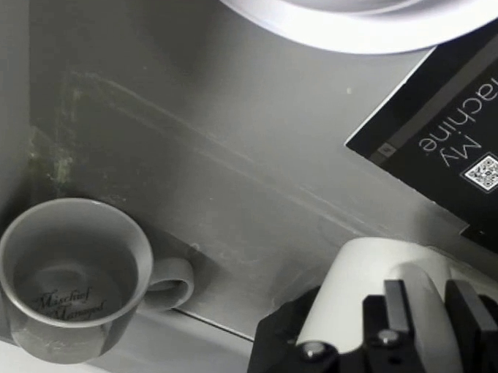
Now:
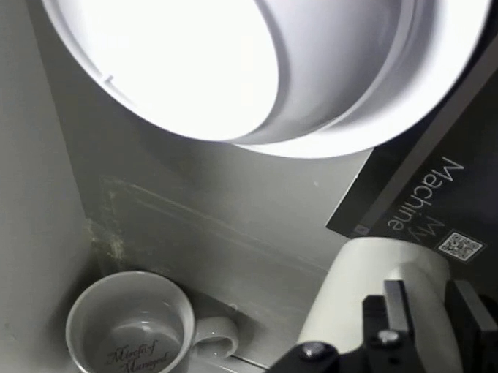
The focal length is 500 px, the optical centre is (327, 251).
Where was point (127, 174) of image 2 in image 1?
[106, 66]
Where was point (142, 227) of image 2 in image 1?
[105, 141]
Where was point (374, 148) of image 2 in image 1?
[437, 47]
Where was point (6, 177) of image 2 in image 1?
out of view
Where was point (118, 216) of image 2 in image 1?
[77, 123]
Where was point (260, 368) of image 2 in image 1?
[204, 323]
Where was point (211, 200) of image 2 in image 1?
[210, 107]
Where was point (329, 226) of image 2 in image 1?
[349, 144]
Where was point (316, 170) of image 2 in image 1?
[354, 74]
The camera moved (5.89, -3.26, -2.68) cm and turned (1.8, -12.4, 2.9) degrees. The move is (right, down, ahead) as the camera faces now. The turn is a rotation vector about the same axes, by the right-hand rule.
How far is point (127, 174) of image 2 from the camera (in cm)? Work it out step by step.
Match in image 1: (106, 66)
Lens distortion: small
Corrected for the turn = (106, 66) rotated by (-1.8, 12.4, -2.9) degrees = (220, 103)
Parallax in x = 220 - 127 = 93 px
Pixels from centre = 220 - 327 = -107 px
Depth = (focal length × move right - pixels from centre × move ahead) / parallax = (500 × 5.89 - (-107) × (-2.68)) / 93 = (2945 - 286.76) / 93 = 2658.24 / 93 = 28.6 cm
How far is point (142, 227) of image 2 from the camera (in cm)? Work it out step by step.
Match in image 1: (105, 141)
Lens distortion: small
Corrected for the turn = (105, 141) rotated by (-1.8, 12.4, -2.9) degrees = (221, 172)
Parallax in x = 221 - 142 = 79 px
Pixels from centre = 221 - 327 = -106 px
Depth = (focal length × move right - pixels from centre × move ahead) / parallax = (500 × 5.89 - (-106) × (-2.68)) / 79 = (2945 - 284.08) / 79 = 2660.92 / 79 = 33.7 cm
